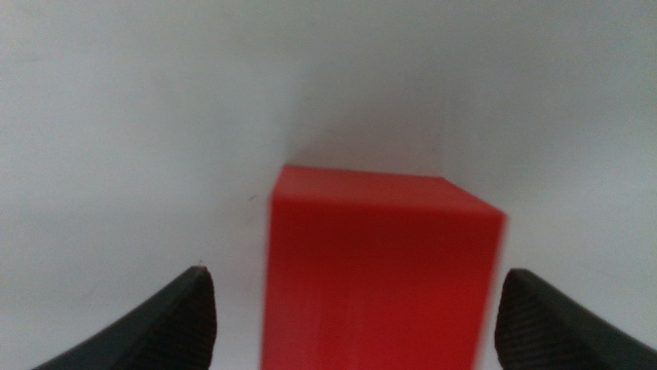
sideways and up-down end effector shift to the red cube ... right: 7 millimeters / up: 18 millimeters
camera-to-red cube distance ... 117 millimeters
